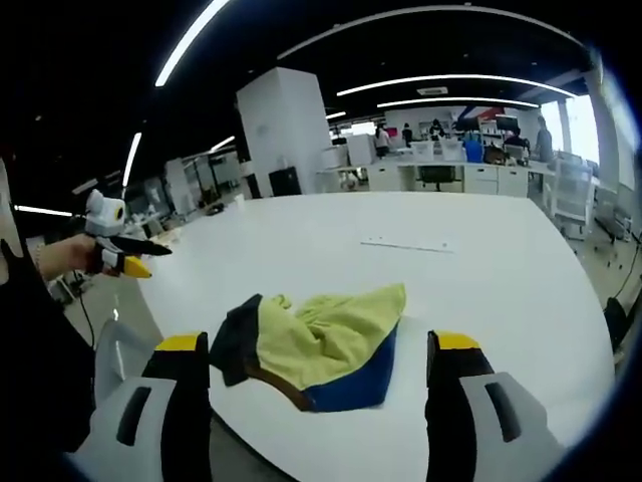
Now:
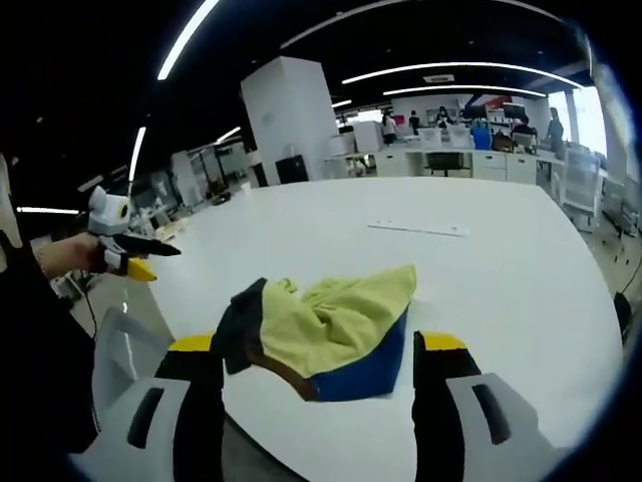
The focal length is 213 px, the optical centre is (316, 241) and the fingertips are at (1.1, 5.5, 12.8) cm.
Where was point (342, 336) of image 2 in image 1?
[335, 352]
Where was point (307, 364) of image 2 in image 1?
[302, 377]
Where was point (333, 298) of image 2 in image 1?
[326, 315]
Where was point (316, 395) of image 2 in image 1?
[312, 406]
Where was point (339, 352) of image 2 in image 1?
[333, 366]
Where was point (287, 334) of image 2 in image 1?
[283, 349]
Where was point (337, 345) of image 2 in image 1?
[331, 360]
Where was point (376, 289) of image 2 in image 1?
[368, 307]
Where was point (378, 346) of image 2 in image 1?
[369, 361]
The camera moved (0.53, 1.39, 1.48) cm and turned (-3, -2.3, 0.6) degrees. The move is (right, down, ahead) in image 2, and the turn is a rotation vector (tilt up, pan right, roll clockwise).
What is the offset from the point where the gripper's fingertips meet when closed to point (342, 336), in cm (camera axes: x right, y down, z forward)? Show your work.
In image 1: (335, 352)
Lens distortion: small
Without the rotation = (335, 352) rotated by (3, 2.3, -0.6) degrees = (344, 338)
Parallax in x = 344 - 342 = 2 px, too small to triangulate
Depth ~ 28.1 cm
Right of the camera ~ 3.7 cm
Down from the camera ~ 13.6 cm
From the fingertips = (right, down, depth) - fingertips = (3.7, 13.6, 28.1) - (1.1, 5.5, 12.8) = (2.6, 8.1, 15.3) cm
Would the fingertips close on that exact spot? no
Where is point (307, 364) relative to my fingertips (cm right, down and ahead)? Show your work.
In image 1: (302, 377)
Lens distortion: too large to triangulate
Depth ~ 26.6 cm
Right of the camera ~ -1.3 cm
Down from the camera ~ 17.4 cm
From the fingertips = (right, down, depth) - fingertips = (-1.3, 17.4, 26.6) - (1.1, 5.5, 12.8) = (-2.4, 11.9, 13.8) cm
Would the fingertips close on that exact spot? no
